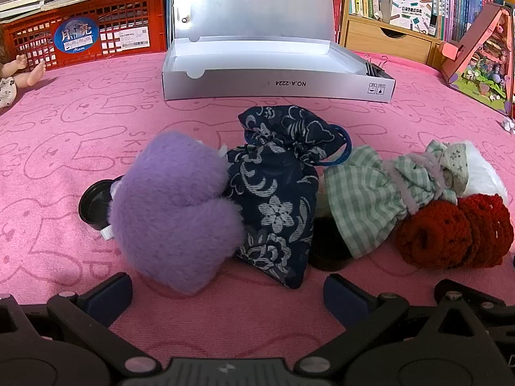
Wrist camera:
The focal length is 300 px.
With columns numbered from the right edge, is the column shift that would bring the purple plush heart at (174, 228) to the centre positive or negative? negative
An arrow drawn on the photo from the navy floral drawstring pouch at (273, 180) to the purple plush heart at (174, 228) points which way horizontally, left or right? left
